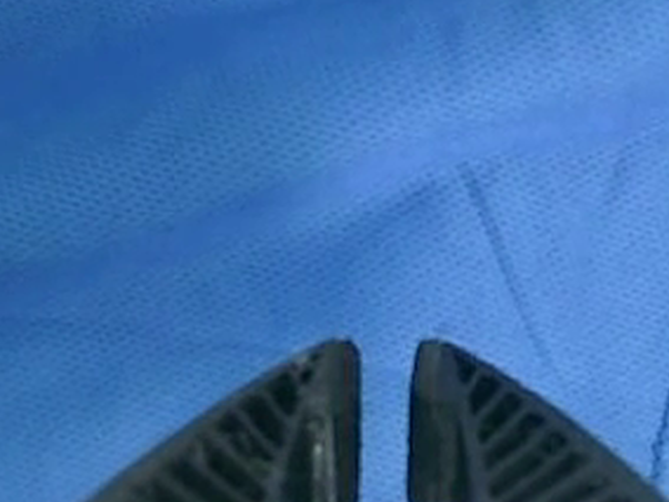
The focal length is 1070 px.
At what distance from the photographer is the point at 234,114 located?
0.558 ft

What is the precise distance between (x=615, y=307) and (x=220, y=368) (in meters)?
0.067

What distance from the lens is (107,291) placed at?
0.183 meters

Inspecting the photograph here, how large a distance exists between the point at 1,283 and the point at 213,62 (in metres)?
0.050

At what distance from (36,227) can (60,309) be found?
15 mm

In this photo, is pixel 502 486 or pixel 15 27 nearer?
pixel 502 486

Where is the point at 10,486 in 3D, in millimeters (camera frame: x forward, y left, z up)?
(186, 52, -38)

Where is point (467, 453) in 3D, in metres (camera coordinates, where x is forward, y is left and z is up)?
(0.107, -0.013, -0.020)

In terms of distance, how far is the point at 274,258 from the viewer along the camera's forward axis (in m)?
0.181

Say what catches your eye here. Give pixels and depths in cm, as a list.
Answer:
- sleeve (665, 36): 15.7 cm

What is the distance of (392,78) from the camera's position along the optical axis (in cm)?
16.5

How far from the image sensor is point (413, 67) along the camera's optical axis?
164 millimetres

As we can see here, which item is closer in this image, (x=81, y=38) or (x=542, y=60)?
(x=542, y=60)

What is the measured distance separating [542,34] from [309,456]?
78 millimetres

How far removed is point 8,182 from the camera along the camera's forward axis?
177 millimetres

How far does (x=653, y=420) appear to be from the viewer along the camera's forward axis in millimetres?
179

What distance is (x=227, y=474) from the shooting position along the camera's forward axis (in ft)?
0.346

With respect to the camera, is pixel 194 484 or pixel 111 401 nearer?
pixel 194 484
